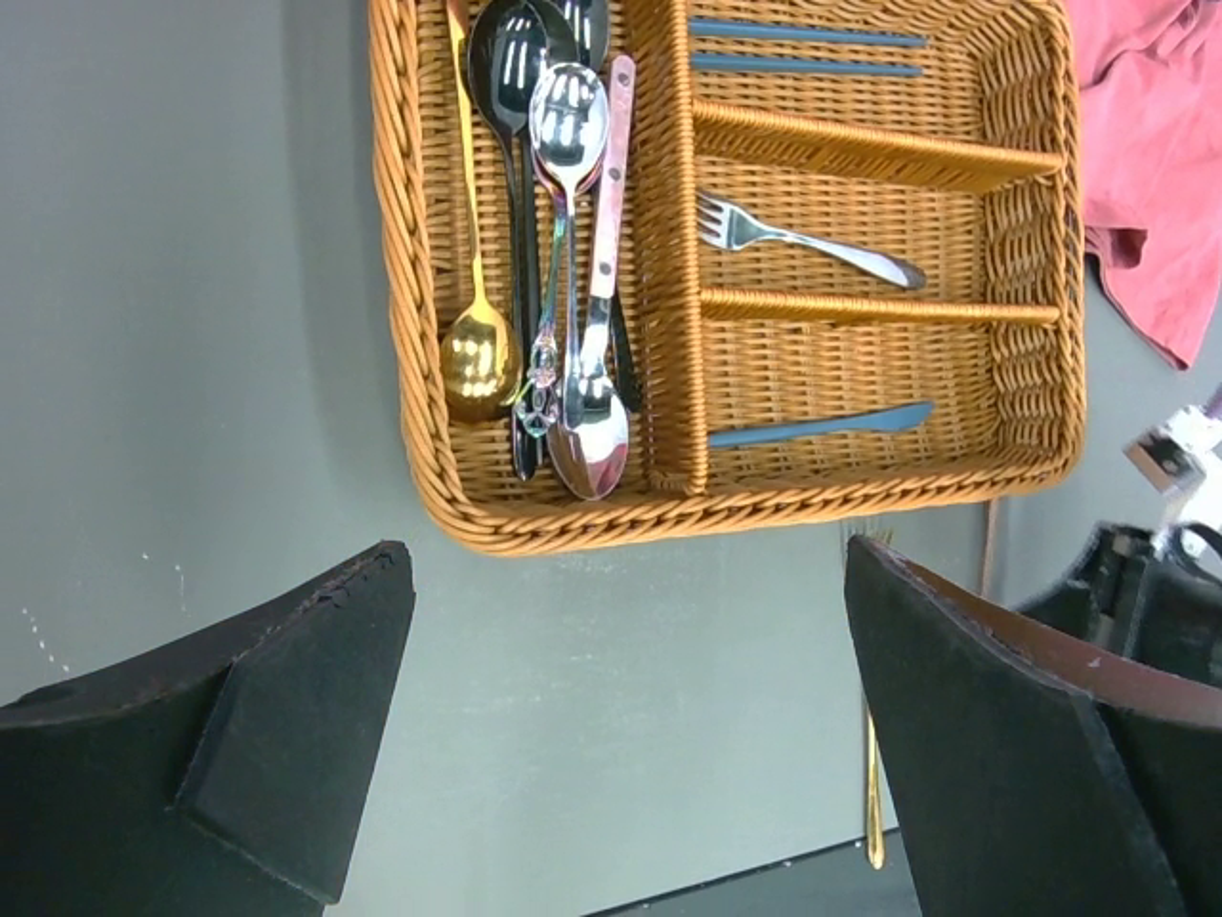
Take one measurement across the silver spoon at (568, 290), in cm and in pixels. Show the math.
Physical size ≈ 16.0 cm
Opposite edges: (568, 63), (568, 426)
Size in pixels = 426 - 63 = 363 px
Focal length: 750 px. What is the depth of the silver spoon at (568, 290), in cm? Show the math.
Depth = focal length · physical size / size in pixels = 750 · 16.0 / 363 = 33.1 cm
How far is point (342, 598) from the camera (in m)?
0.11
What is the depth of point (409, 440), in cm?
28.1
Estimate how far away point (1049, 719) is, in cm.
7.6
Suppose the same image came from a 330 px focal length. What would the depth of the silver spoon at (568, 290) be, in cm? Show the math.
Depth = focal length · physical size / size in pixels = 330 · 16.0 / 363 = 14.5 cm
